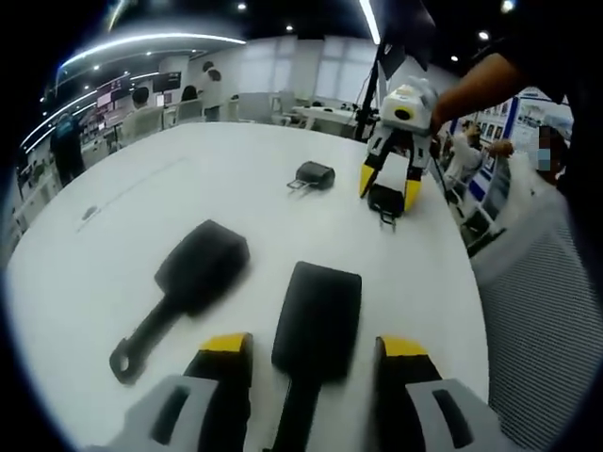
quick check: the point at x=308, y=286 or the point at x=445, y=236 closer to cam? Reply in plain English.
Of the point at x=308, y=286 and the point at x=445, y=236, the shallower in depth is the point at x=308, y=286.
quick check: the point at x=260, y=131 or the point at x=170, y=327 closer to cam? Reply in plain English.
Of the point at x=260, y=131 and the point at x=170, y=327, the shallower in depth is the point at x=170, y=327.
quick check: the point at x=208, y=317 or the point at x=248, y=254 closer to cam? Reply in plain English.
Of the point at x=208, y=317 and the point at x=248, y=254, the shallower in depth is the point at x=208, y=317.
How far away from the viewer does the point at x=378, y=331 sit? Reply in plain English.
The range from the camera to the point at x=378, y=331 is 145 millimetres.
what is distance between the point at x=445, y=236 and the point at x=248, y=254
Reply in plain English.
Measured point to point, the point at x=445, y=236 and the point at x=248, y=254 are 287 millimetres apart.
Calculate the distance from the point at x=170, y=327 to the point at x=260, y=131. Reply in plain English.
The real-world distance between the point at x=170, y=327 and the point at x=260, y=131 is approximately 733 millimetres.
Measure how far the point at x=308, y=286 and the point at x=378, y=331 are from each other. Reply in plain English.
The distance from the point at x=308, y=286 to the point at x=378, y=331 is 70 millimetres.
